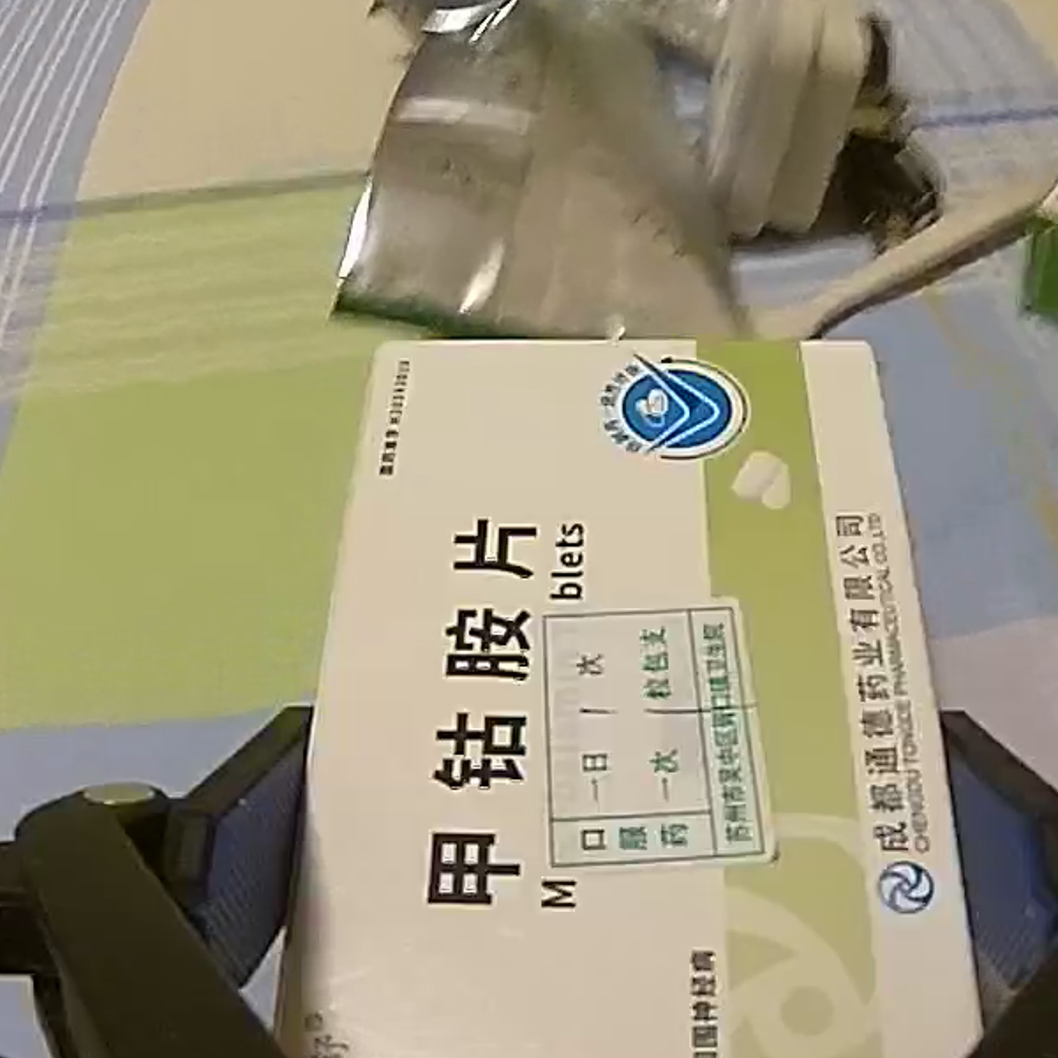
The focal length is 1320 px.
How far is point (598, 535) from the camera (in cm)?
15.4
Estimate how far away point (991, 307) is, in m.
0.30
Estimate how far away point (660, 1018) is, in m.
0.12
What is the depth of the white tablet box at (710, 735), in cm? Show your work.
Physical size ≈ 6.7 cm
Edge pixels: (314, 730), (938, 738)
Apparent size = sqrt((938 - 314)^2 + (738 - 730)^2) = 624 px
Depth = focal length * physical size / apparent size = 1320 * 6.7 / 624 = 14.2 cm
